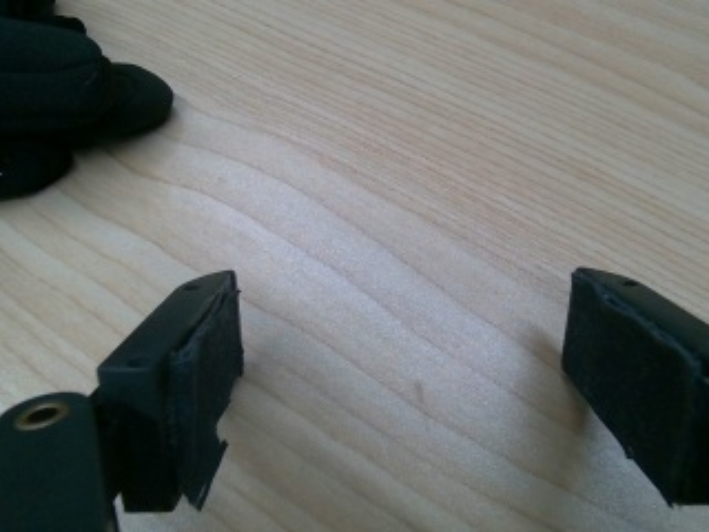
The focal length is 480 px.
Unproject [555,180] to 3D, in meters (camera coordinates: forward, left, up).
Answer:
(0.130, -0.055, 0.023)

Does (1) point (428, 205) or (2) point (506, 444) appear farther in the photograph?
(1) point (428, 205)

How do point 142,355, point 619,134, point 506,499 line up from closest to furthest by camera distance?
point 142,355 < point 506,499 < point 619,134

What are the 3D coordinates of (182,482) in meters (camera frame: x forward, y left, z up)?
(0.064, 0.023, -0.029)

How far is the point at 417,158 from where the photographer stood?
13.4cm

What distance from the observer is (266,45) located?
6.16 inches

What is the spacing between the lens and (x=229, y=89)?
146 mm

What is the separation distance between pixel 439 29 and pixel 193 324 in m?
0.138

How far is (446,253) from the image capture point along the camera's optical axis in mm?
119

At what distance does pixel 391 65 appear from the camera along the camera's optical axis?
15.3 centimetres

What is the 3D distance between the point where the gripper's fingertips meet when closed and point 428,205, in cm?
2.9

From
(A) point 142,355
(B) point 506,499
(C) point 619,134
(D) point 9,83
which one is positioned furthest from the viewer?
(C) point 619,134

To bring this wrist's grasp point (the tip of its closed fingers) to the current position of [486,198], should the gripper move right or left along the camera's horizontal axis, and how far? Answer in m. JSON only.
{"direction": "right", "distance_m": 0.024}

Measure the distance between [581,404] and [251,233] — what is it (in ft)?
0.280

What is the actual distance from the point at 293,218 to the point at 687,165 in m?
0.111

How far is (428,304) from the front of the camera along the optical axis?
112 millimetres

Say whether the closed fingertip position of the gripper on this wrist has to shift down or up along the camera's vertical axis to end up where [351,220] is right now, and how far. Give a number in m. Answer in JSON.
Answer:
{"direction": "up", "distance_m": 0.020}

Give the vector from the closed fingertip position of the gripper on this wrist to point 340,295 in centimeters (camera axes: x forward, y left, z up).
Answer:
(0.1, 1.4, 0.2)

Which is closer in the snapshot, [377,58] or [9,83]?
[9,83]

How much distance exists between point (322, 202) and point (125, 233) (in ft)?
0.164

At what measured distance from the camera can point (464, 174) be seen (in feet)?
0.430

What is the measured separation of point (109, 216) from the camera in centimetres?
12.3

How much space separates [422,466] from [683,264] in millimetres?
83

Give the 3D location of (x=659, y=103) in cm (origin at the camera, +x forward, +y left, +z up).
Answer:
(14.5, -9.4, 5.0)

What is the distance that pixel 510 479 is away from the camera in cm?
9.3

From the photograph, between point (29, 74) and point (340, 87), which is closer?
point (29, 74)
